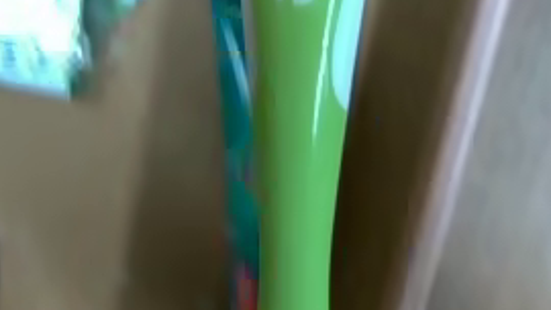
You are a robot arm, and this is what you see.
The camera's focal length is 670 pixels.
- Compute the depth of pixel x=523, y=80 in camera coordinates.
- 0.239 m
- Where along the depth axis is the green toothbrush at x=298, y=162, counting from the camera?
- 0.076 m
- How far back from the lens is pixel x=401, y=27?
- 0.199 m
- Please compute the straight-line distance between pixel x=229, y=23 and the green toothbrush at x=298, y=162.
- 0.150 m
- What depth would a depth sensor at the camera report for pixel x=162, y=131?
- 0.235 m
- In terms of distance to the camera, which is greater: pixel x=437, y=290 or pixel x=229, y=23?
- Pixel x=437, y=290
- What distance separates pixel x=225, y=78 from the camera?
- 0.224 m
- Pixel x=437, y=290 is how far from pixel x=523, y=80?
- 0.084 m
